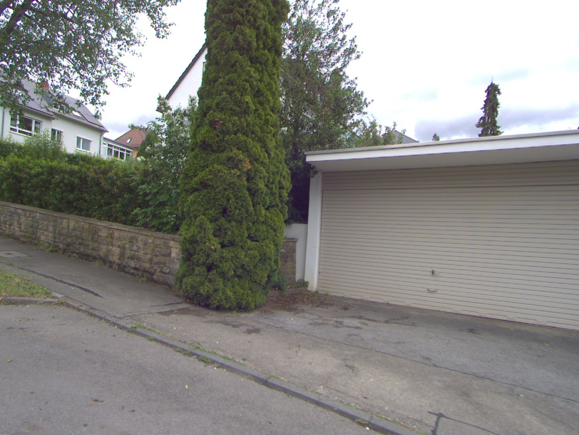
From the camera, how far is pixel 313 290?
922 centimetres

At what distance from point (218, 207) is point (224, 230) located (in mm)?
385

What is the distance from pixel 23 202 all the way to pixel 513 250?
12657 mm

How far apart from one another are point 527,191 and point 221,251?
601 cm

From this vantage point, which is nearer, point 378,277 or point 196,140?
point 196,140

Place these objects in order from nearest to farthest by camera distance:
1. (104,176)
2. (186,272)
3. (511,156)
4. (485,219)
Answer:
(186,272), (511,156), (485,219), (104,176)

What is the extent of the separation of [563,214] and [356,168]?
4034 millimetres

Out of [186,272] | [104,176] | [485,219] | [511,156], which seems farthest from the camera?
[104,176]

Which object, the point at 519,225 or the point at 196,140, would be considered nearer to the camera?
the point at 196,140

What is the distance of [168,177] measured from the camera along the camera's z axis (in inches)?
291

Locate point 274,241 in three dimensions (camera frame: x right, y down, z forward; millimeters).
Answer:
(-264, 412, 6522)

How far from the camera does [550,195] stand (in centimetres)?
716

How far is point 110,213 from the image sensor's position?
26.5 feet

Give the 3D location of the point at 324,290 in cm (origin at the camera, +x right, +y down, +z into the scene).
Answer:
(88, 179, 919)

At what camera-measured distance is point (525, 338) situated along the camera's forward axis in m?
6.11

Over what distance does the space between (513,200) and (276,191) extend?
15.5 ft

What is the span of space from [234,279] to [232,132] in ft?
7.73

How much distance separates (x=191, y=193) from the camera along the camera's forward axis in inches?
238

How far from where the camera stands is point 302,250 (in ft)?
31.6

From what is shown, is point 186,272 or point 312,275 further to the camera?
point 312,275

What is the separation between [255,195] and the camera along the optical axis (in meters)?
6.18

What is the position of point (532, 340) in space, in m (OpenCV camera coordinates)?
(3.92, 1.92, 6.04)

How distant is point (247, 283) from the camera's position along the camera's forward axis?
6.17m
